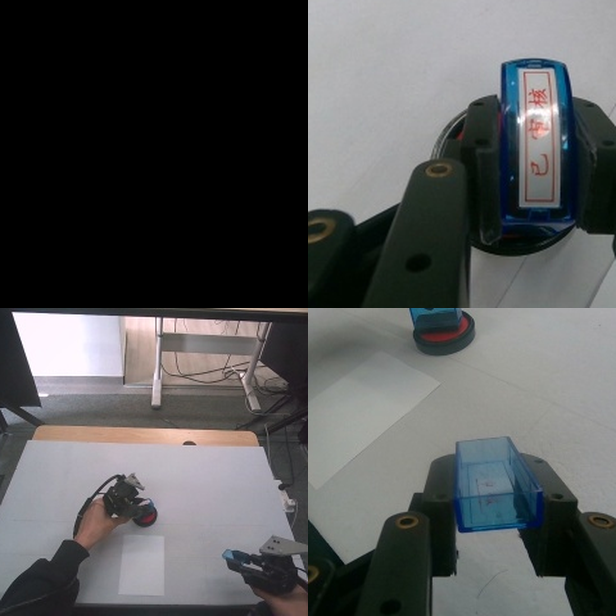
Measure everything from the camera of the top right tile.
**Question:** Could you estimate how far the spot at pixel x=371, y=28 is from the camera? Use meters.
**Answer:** approximately 0.172 m

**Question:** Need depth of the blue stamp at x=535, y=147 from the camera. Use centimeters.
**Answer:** approximately 9.5 cm

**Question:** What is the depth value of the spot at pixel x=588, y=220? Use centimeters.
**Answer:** approximately 8.8 cm

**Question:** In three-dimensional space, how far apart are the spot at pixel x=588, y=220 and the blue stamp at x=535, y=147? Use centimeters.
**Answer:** approximately 2.7 cm

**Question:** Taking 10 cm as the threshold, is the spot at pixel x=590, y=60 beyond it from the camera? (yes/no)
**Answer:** yes

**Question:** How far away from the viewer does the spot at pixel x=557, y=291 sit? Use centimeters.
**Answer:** approximately 12.8 cm

